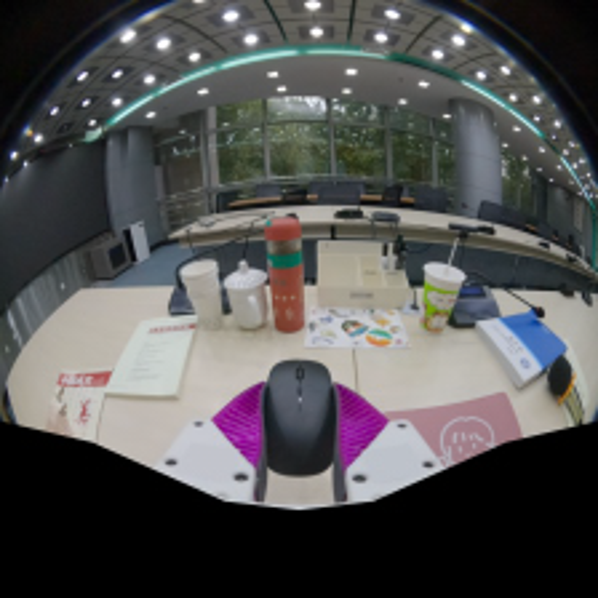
What's the distance to the spot at [388, 129] from the camera position, in metres? A rough figure will do. Leave out the unit. -> 3.9
Measure the straight-line distance from the spot at [206, 230] to the spot at [484, 268]. Give it in metres. A rough figure will do. Leave out the unit. -> 3.7
whats closer to the camera the spot at [217, 198] or the spot at [484, 268] -> spot at [484, 268]
What's the camera depth reading for the spot at [206, 230], in metres? A rough figure will do. Leave out the unit. -> 1.6
Could you estimate how far the spot at [118, 412] is from the camera, in metres? A rough figure will do. Leave out the unit. -> 0.3
depth from camera for the spot at [129, 244]
Give it in metres. A rough figure will do. Leave out the unit. -> 3.4
Given 2 m, is the spot at [273, 124] nearer the camera than that? True or false? -> false
What distance separates the spot at [273, 124] from the spot at [118, 412], in metres? A rough figure will do. Leave out the unit. -> 5.4
